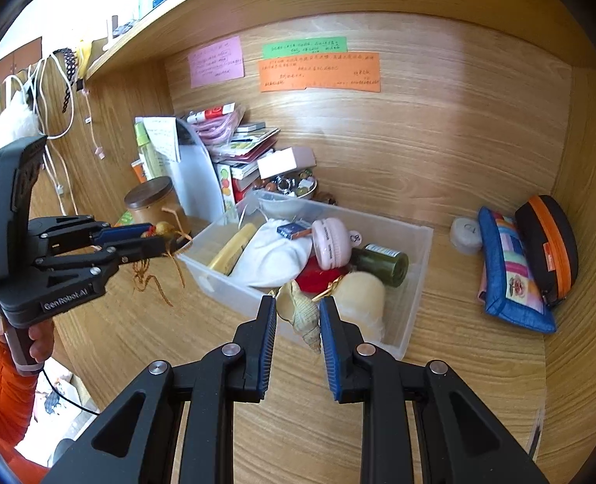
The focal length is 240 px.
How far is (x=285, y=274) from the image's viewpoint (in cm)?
27.1

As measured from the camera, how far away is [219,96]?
1.322 ft

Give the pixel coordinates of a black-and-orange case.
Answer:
[548,244]

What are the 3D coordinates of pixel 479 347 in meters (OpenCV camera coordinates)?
(0.211, 0.121, 0.198)

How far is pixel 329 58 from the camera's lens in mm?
283

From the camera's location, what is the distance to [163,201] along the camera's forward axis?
1.050 feet

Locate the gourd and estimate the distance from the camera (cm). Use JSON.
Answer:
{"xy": [162, 229], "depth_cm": 17.9}

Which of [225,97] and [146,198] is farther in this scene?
[225,97]

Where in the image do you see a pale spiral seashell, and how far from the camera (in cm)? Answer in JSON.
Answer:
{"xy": [303, 314], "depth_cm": 11.4}

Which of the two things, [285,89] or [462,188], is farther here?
[285,89]

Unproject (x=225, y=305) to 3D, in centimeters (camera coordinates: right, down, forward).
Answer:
(-9.2, 8.1, 28.6)

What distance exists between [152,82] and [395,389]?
0.631 m

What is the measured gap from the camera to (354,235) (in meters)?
0.295

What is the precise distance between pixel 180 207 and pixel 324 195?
0.785ft

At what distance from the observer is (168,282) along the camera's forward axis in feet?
1.060

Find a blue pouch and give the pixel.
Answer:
[509,271]

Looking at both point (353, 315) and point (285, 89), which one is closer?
point (353, 315)

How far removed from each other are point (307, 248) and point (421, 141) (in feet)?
0.781

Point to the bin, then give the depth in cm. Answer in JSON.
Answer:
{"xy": [414, 298], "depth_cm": 18.1}

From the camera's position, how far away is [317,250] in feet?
0.915

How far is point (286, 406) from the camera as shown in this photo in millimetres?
187

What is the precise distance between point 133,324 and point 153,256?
179 millimetres
